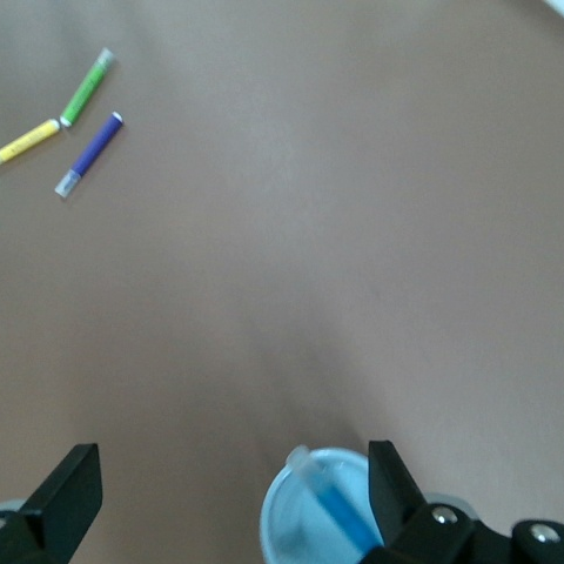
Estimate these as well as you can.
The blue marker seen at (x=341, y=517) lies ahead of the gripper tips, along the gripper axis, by 5 inches.
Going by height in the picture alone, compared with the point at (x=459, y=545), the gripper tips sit higher.
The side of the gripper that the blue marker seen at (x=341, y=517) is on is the right.
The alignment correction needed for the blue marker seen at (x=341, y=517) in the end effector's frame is 2 inches right and 4 inches down.
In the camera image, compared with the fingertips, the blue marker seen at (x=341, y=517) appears lower.
